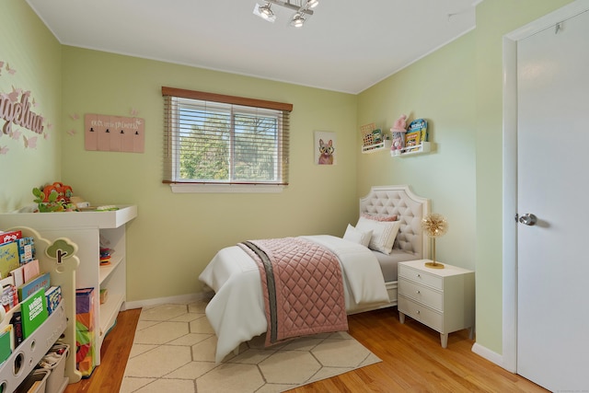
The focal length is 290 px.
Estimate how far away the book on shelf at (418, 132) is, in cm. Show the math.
Endpoints: (416, 119), (416, 145)
Real size ≈ 26.6 cm
Size in the image = 145 - 119 = 26 px
Depth = focal length × real size / size in the image = 290 × 26.6 / 26 = 296.7 cm
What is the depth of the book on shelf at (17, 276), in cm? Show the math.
Endpoints: (16, 268), (21, 285)
Real size ≈ 9.2 cm
Size in the image = √((21 - 16)² + (285 - 268)²) = 18 px
Depth = focal length × real size / size in the image = 290 × 9.2 / 18 = 148.2 cm
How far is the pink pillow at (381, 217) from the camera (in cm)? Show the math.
Endpoints: (361, 216), (397, 218)
Real size ≈ 40.0 cm
Size in the image = √((397 - 361)² + (218 - 216)²) = 36 px
Depth = focal length × real size / size in the image = 290 × 40.0 / 36 = 322.2 cm
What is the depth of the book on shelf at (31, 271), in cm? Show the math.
Endpoints: (38, 259), (24, 283)
Real size ≈ 15.2 cm
Size in the image = √((38 - 24)² + (283 - 259)²) = 28 px
Depth = focal length × real size / size in the image = 290 × 15.2 / 28 = 157.4 cm
